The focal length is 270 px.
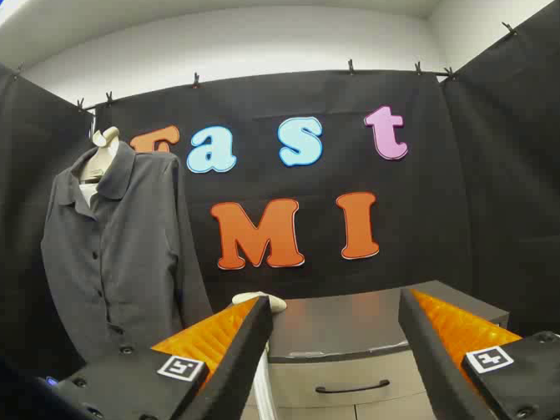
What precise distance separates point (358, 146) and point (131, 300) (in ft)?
3.813

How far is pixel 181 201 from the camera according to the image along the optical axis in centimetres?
57.8

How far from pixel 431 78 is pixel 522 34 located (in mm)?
726

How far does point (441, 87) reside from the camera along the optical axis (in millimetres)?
1248

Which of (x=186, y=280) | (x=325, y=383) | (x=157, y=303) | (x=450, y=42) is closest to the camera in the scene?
(x=325, y=383)

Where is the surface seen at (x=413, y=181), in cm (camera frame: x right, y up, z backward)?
(63.9, 15.1, -119.6)

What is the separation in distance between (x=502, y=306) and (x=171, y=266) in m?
1.353

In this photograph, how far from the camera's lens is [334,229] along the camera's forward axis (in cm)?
119.7

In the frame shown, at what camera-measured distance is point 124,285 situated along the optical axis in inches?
19.85

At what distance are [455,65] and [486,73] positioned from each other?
0.948 metres

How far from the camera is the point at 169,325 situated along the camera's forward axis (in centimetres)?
46.6

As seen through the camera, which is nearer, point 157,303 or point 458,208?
point 157,303

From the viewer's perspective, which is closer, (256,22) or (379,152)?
(379,152)

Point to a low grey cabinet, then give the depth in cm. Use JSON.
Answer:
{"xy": [346, 376], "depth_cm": 35.9}

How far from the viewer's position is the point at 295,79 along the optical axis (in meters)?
1.316

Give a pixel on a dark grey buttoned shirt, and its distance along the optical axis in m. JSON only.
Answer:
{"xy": [121, 255], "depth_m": 0.520}

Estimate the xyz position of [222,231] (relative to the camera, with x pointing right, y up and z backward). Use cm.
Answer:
(-25.8, -11.2, -120.0)

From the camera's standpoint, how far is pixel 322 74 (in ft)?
4.308

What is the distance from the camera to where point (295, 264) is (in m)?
1.171

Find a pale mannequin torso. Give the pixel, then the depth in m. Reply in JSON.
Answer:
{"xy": [102, 154], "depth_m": 0.598}
